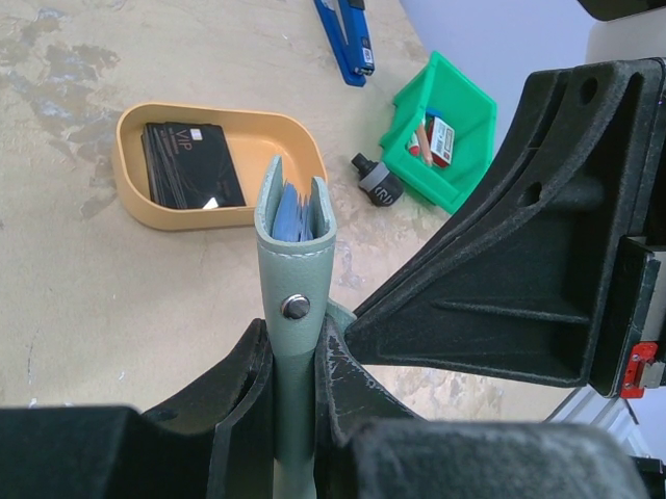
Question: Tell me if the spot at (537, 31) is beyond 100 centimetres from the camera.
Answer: nope

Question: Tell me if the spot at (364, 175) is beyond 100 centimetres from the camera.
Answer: nope

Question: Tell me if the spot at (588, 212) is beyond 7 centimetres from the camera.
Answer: yep

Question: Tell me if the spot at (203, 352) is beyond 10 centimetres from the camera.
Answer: yep

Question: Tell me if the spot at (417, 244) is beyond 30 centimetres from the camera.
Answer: yep

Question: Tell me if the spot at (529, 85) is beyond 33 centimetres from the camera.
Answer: nope

